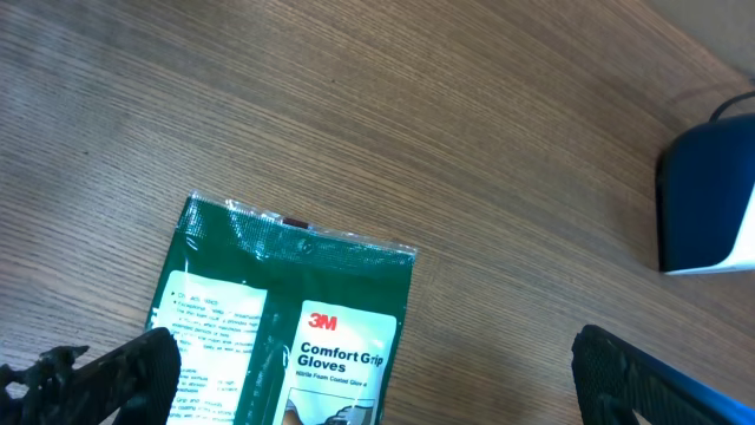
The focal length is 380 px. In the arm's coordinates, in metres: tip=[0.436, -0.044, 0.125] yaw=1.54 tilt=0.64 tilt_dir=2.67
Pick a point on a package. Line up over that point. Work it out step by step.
Package: at (278, 302)
Where the gripper would land: (308, 298)
Gap right in the image ≈ -0.016 m
Gap up in the image ≈ -0.001 m
Image right, in the arm's axes = (cos(yaw), sin(yaw)) = (cos(1.54), sin(1.54)) = (0.031, 1.000)
Image up, in the arm's axes = (-sin(yaw), cos(yaw)) = (-1.000, 0.031)
Move = gap right × image right + gap up × image up = -0.016 × (0.031, 1.000) + (-0.001) × (-1.000, 0.031) = (0.001, -0.016) m
New position = tip + move = (0.436, -0.044) + (0.001, -0.016) = (0.437, -0.060) m
Length of the move = √(0.001² + (-0.016)²) = 0.016 m
Lined up before the move (within 0.02 m)? 0.016 < 0.02, so yes
